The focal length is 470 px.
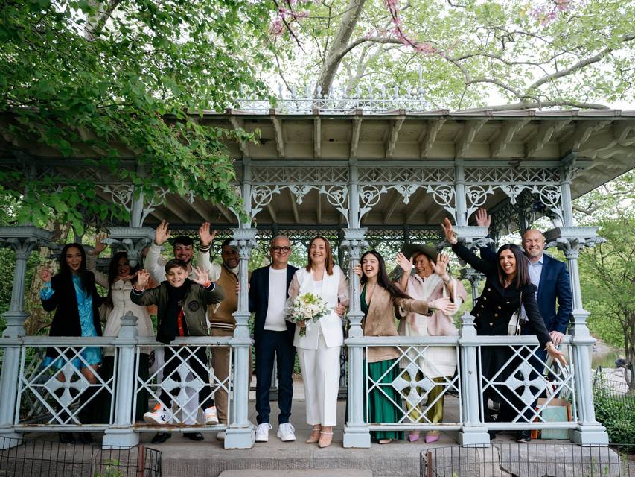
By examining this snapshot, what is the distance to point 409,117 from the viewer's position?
5293 mm

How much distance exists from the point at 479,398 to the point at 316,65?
51.0 feet

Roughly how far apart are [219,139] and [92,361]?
3.00m

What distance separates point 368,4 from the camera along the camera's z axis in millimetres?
16977

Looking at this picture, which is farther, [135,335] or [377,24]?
[377,24]

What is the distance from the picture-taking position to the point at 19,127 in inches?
214

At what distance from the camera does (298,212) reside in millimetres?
9394

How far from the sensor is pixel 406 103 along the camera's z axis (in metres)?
5.72

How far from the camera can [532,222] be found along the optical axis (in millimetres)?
7291

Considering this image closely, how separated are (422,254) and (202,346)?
2.77 meters

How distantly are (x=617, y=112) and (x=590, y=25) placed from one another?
37.4 ft

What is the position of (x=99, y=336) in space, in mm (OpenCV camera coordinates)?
(-2511, 1127, 5462)

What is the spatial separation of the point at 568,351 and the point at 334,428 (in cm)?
302

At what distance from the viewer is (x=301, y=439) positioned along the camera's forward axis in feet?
17.6

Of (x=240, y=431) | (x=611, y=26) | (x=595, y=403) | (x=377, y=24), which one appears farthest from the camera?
(x=377, y=24)

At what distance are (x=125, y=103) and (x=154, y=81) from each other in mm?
546

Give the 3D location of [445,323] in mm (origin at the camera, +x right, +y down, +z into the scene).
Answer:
(1506, 1002, 5478)

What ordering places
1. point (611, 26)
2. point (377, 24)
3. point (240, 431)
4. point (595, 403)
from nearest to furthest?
point (240, 431), point (595, 403), point (611, 26), point (377, 24)

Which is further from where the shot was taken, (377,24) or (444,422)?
(377,24)

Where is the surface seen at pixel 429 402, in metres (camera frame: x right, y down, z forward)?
(1.34, 1.95, 5.58)

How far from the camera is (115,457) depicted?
502 cm

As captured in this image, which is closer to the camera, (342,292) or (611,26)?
(342,292)

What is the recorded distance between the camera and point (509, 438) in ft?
17.7
